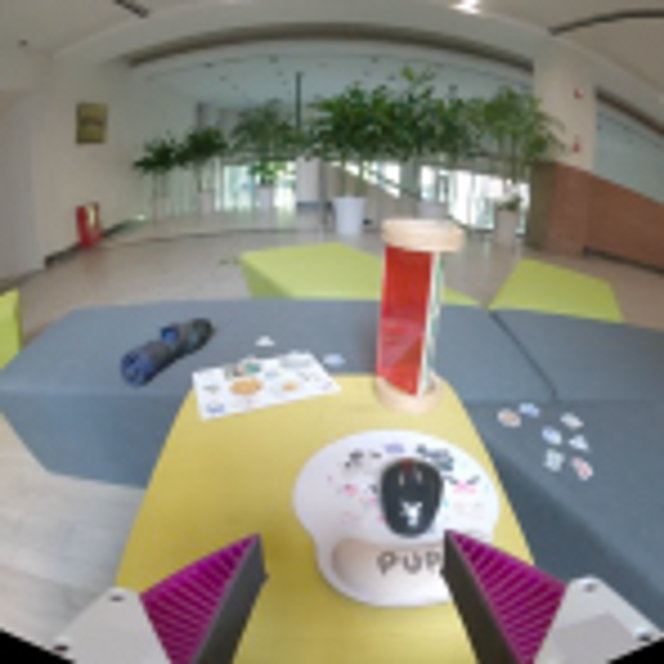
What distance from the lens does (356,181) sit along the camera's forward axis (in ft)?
15.896

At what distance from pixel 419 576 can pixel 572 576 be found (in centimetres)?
34.7

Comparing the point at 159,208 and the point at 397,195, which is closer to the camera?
the point at 397,195

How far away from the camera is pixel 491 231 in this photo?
16.119ft

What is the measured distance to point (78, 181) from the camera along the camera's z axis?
4225 mm

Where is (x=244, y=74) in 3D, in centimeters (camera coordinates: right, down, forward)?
(-157.3, -473.2, 579.6)

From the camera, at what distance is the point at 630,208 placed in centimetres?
398.1

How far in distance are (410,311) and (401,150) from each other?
3.773 meters

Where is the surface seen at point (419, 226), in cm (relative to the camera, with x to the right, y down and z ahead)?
(10.4, -12.9, 45.5)

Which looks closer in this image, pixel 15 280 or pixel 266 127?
pixel 15 280

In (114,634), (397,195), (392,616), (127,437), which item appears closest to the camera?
(114,634)

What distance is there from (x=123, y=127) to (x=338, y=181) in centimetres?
368.9

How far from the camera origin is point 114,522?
2.569 ft

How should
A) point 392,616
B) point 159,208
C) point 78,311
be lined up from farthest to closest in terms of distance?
point 159,208
point 78,311
point 392,616

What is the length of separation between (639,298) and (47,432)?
4.167 metres

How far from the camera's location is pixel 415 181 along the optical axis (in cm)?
475.8

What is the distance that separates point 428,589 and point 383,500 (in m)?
0.108

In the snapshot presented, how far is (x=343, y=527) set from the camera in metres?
0.352

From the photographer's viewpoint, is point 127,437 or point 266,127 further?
point 266,127

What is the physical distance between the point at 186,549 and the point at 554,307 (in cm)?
121.6

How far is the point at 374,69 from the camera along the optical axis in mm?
5557

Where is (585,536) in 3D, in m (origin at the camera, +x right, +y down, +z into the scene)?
(0.342, 0.261, 0.390)

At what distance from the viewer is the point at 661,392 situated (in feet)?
2.211
